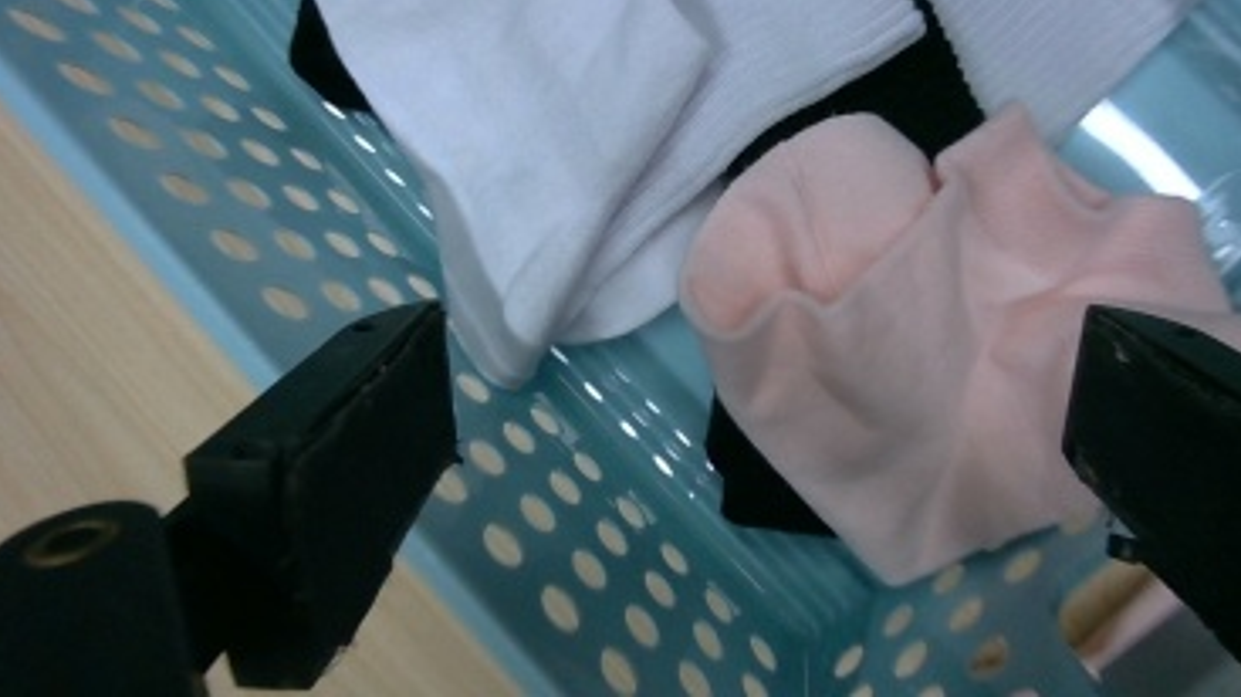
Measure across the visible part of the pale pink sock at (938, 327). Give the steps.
True size ≈ 9.2 cm
Endpoints: (766, 456), (1114, 198)
Size in pixels = √((1114 − 766)² + (456 − 198)²) = 433 px
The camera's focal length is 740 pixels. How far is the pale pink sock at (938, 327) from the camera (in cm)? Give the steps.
Distance = focal length × true size / size in pixels = 740 × 9.2 / 433 = 15.7 cm
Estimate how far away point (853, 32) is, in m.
0.157
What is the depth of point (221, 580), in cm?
6.2
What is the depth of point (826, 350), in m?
0.140
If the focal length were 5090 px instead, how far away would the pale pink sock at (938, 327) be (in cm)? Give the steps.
Distance = focal length × true size / size in pixels = 5090 × 9.2 / 433 = 108.1 cm
